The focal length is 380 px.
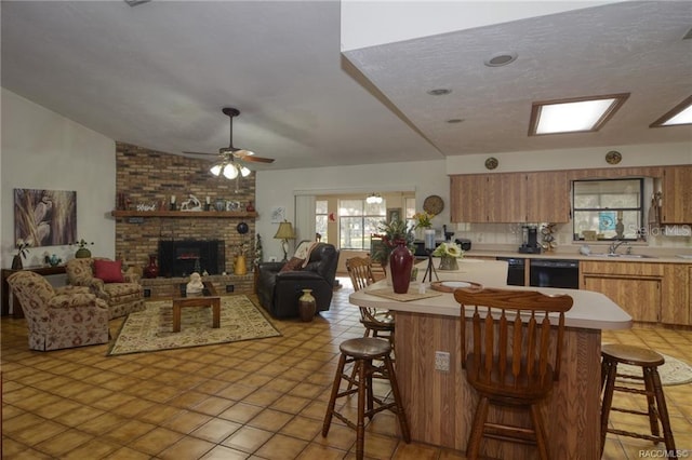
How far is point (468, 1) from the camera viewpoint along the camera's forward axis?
1902 mm

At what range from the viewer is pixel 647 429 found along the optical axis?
247 centimetres

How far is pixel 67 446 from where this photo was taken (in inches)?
91.0

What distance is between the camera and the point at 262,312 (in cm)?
562

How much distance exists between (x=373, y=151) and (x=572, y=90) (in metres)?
3.76

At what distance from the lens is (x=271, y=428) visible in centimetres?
250

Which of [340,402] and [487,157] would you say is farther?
[487,157]

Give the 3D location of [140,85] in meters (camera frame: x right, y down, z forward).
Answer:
(-2.42, -1.70, 4.46)

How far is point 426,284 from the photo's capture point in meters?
2.81

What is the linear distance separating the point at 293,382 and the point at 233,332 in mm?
1691

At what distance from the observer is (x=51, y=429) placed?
8.21ft

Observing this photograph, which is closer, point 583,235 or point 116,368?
point 116,368

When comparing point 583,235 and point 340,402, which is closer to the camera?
point 340,402

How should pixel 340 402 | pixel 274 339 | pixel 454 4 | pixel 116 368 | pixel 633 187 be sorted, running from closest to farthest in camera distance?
pixel 454 4
pixel 340 402
pixel 116 368
pixel 274 339
pixel 633 187

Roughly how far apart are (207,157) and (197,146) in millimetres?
659

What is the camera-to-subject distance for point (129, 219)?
22.6 feet

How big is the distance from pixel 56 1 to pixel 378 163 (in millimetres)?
4983

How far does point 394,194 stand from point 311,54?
6889 millimetres

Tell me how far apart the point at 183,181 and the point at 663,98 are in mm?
7158

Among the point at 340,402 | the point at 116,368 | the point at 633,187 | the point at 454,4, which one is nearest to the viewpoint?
the point at 454,4

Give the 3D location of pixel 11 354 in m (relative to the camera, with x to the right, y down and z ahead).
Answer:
(-3.41, 1.27, 3.87)

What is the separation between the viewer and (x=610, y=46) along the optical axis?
6.83ft

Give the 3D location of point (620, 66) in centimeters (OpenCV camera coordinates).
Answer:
(170, -101, 235)
